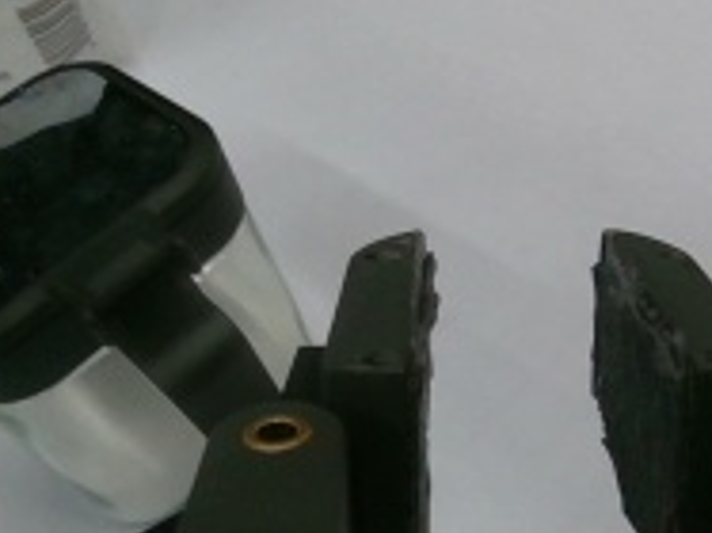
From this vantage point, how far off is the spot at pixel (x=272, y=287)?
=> Approx. 8.1 inches.
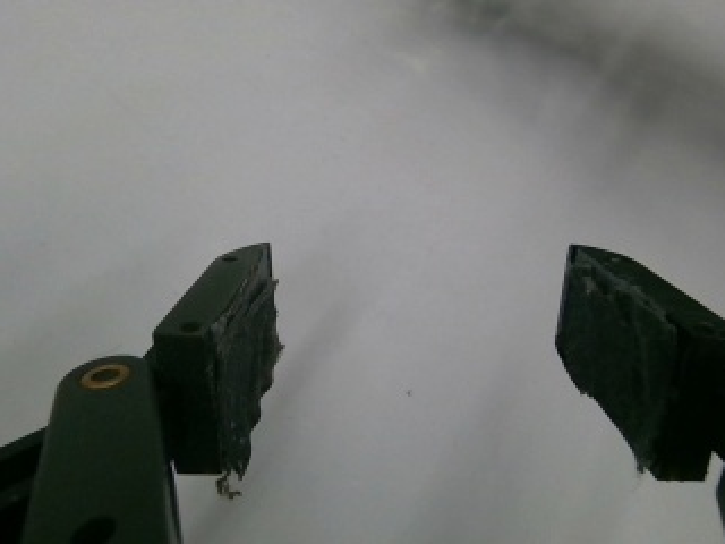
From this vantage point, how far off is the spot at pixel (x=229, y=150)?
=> Approx. 7.0 inches.
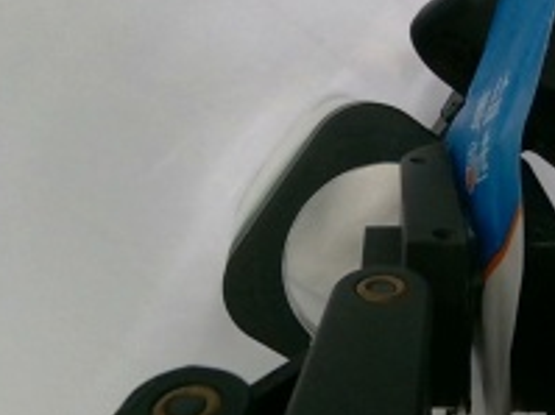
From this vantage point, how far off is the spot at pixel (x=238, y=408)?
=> Approx. 2.5 inches.
